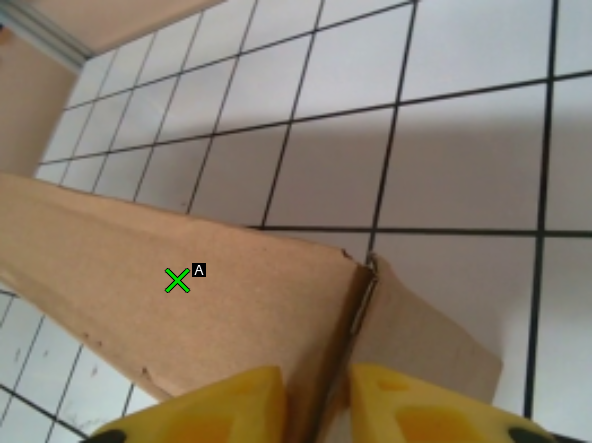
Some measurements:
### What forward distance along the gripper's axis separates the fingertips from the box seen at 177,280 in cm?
4

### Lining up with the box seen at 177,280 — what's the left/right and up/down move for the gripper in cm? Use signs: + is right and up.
[-4, 0]

